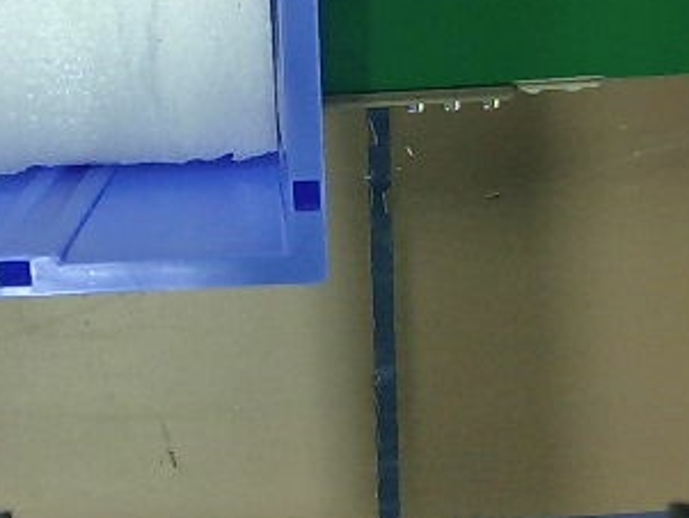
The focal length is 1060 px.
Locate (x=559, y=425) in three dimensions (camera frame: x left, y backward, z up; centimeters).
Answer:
(-10.0, -52.1, -7.7)

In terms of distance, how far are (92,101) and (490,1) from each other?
0.16 m

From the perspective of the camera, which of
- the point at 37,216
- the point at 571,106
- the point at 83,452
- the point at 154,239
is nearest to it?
the point at 154,239

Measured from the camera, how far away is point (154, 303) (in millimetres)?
486

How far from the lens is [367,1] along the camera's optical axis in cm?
38.4

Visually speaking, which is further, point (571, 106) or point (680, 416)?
point (680, 416)

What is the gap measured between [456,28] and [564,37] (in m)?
0.04

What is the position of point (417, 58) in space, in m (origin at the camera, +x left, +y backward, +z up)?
(-0.027, -0.391, 0.074)

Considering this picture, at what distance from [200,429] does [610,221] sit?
21.2cm

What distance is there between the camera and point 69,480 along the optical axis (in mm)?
509

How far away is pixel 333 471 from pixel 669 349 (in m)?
0.17

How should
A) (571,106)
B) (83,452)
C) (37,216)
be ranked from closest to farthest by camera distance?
(37,216) → (571,106) → (83,452)

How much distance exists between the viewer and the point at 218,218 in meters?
0.38

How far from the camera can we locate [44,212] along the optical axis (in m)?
0.39

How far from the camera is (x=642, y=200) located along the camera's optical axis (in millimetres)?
490

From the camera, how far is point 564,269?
497 millimetres

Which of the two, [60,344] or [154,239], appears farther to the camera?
[60,344]

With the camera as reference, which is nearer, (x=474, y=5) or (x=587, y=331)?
(x=474, y=5)

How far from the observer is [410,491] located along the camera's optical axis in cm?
52.5

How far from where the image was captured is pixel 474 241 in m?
0.49

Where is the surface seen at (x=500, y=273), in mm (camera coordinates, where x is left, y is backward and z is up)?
(-70, -495, -6)

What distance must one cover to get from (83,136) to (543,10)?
7.44 inches

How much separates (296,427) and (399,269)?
0.297 feet
